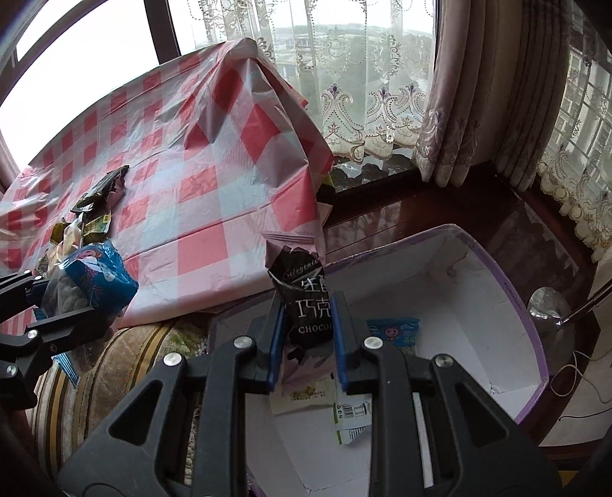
Need to know how much deeper pixel (x=293, y=61) is than pixel (x=304, y=427). Report lengths in mm.
379 mm
Next: pixel (x=253, y=172) or pixel (x=171, y=277), which is closer to the camera?
pixel (x=171, y=277)
farther from camera: pixel (x=234, y=301) or pixel (x=262, y=67)?
pixel (x=262, y=67)
Guess how far pixel (x=293, y=103) is from the lens. Report lengths in mm.
330 mm
Now find how far pixel (x=253, y=172) is from pixel (x=293, y=61). Report lengths in mm.
582 mm
Pixel (x=262, y=67) and pixel (x=293, y=103): distance, in mm?
80 mm
